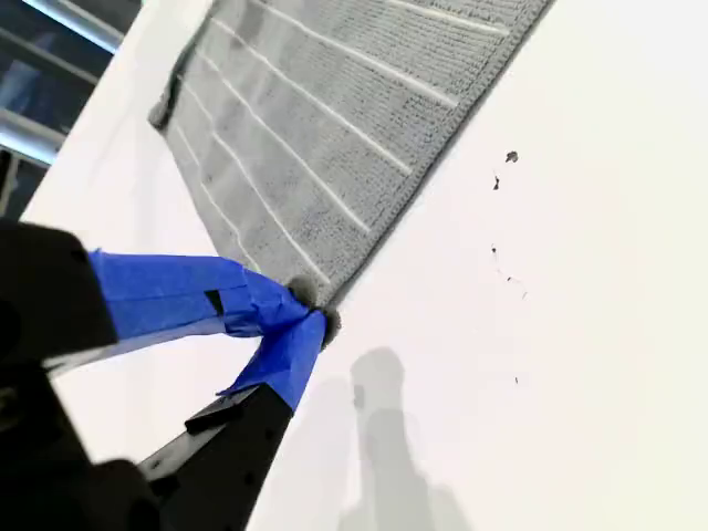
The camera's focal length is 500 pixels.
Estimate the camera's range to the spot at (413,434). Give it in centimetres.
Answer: About 14.0 centimetres.
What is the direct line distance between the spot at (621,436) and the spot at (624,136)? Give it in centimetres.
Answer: It comes to 7.0 centimetres.
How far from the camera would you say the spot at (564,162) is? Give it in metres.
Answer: It's about 0.132 metres away.
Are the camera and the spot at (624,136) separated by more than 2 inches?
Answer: Yes.
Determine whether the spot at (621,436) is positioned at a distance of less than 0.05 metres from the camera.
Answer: No.
